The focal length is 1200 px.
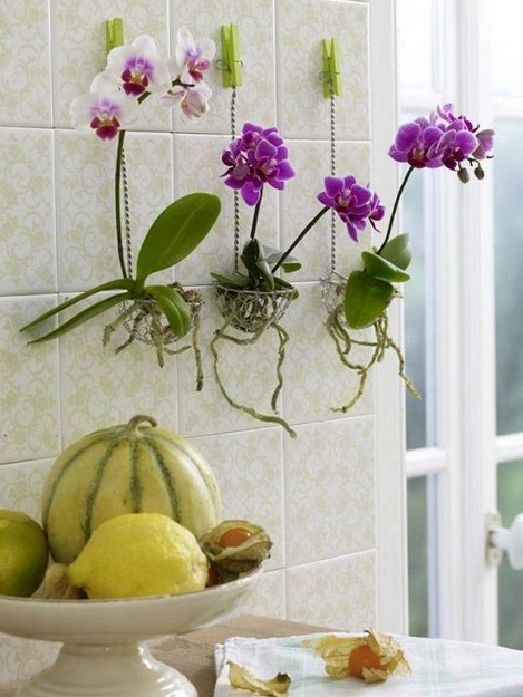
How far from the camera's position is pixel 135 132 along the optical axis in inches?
53.7

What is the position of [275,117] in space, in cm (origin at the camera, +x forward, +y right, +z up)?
(148, 2, 29)

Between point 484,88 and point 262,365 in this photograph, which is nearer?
point 262,365

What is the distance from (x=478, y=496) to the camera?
2066mm

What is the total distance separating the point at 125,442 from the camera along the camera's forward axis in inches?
43.7

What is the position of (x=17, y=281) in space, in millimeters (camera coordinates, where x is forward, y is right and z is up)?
(1281, -261, 71)

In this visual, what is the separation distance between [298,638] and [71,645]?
0.31 m

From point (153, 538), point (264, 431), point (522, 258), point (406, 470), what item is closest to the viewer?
point (153, 538)

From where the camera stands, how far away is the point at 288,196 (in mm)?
1502

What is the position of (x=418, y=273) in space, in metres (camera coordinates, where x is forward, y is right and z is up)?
(2.03, 0.27, 0.13)

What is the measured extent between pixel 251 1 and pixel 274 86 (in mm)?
105

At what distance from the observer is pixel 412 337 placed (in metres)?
2.04

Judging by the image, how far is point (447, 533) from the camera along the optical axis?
2.07 meters

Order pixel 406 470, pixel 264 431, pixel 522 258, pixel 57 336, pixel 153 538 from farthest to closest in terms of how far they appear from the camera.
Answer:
pixel 522 258 > pixel 406 470 > pixel 264 431 > pixel 57 336 > pixel 153 538

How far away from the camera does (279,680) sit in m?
1.15

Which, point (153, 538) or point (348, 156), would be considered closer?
point (153, 538)

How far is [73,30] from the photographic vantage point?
4.29 ft

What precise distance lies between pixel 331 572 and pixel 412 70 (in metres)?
0.86

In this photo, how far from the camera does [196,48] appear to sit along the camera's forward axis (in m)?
1.20

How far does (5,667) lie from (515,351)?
1.20m

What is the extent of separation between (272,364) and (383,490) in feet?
0.90

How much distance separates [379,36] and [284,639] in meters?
0.81
